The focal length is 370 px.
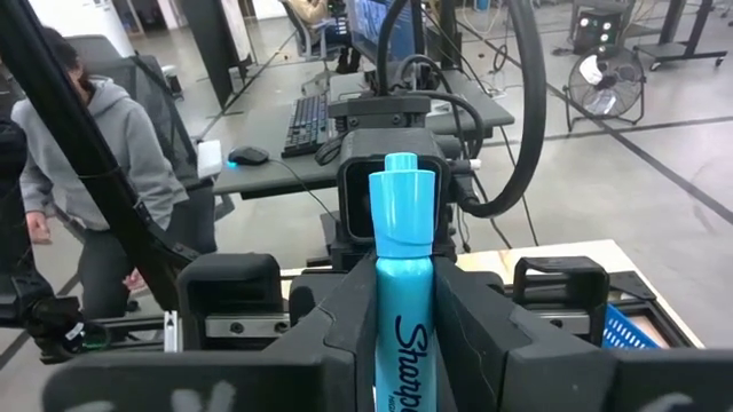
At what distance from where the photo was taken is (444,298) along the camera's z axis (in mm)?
89

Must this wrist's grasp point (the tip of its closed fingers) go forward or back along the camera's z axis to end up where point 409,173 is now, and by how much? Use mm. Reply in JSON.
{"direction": "back", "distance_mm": 19}

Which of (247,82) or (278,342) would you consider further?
(247,82)

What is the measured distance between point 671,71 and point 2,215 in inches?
197.76

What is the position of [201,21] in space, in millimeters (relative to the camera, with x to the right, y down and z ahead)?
(-1613, -1817, 3581)

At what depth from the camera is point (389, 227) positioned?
9.3 centimetres

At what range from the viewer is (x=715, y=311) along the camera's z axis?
1539 mm

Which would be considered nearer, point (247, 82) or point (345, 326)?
point (345, 326)

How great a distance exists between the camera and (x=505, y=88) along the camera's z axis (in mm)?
3643

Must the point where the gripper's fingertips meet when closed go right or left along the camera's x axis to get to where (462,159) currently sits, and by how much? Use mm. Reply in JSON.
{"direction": "right", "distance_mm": 37}

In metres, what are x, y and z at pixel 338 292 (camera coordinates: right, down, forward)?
(-0.006, 0.019, 0.083)

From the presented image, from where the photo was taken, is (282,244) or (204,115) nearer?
(282,244)

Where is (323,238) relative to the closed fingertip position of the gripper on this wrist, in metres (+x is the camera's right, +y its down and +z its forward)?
(-0.263, 0.159, 2.054)

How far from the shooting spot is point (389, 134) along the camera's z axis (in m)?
0.187

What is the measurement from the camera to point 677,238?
189.8 centimetres

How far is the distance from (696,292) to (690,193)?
33.16 inches

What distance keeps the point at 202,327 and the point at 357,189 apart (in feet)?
0.304

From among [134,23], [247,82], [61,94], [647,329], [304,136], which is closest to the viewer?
[61,94]

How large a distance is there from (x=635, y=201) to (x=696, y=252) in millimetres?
440

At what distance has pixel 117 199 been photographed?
1.448 feet

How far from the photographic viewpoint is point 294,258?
207.1 centimetres

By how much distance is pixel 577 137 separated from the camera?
2.852m

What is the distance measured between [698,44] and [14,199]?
544.1 centimetres

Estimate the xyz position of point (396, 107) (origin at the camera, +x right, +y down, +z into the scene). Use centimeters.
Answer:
(1.8, -6.1, 22.4)

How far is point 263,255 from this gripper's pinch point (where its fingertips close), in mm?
84

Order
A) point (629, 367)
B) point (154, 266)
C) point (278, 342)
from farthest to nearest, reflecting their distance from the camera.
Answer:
point (154, 266) → point (278, 342) → point (629, 367)

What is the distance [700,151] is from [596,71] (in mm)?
928
